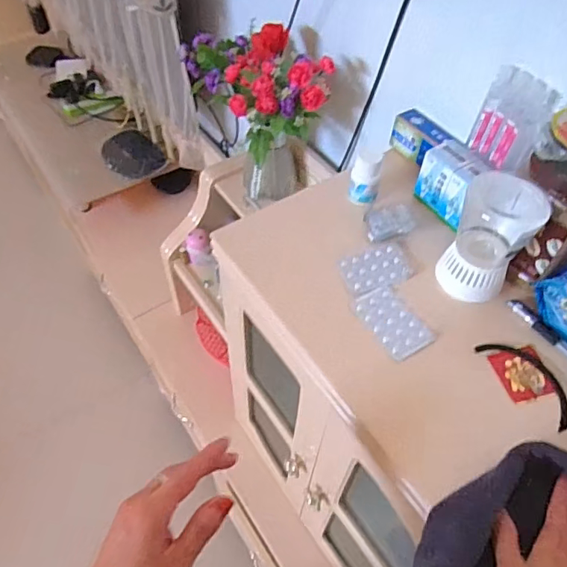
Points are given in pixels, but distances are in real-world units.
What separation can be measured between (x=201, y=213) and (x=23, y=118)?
0.950 meters

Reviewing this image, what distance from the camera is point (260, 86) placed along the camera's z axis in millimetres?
707

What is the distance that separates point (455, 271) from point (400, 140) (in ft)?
0.788

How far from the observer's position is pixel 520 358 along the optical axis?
0.507m

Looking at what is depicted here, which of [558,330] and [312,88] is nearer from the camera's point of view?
[558,330]

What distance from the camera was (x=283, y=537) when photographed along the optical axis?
1.148 m

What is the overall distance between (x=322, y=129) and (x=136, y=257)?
78.5 centimetres

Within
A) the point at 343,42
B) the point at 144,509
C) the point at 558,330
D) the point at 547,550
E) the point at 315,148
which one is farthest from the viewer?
the point at 315,148

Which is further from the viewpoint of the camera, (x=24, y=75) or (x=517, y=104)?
(x=24, y=75)

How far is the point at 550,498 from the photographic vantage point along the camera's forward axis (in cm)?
41.2

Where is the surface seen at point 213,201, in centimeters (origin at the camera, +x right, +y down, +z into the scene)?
(-13.8, -16.3, 97.5)

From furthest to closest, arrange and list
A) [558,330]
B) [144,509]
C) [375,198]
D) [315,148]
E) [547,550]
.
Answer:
[315,148] → [375,198] → [558,330] → [547,550] → [144,509]

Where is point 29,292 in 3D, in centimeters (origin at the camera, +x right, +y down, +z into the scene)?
(-109.2, 3.7, 211.9)

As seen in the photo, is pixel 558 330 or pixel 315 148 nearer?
pixel 558 330

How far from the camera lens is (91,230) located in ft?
4.534

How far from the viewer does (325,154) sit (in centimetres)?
90.4

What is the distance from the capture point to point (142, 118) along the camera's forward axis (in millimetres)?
1303

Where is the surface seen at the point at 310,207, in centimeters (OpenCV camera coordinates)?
(3.5, -9.6, 62.8)

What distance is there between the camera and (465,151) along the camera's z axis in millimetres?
596

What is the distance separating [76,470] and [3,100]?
1.239m

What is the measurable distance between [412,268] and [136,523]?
1.285 feet

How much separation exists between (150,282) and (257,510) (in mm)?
711

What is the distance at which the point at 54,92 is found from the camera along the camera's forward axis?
1.383 m
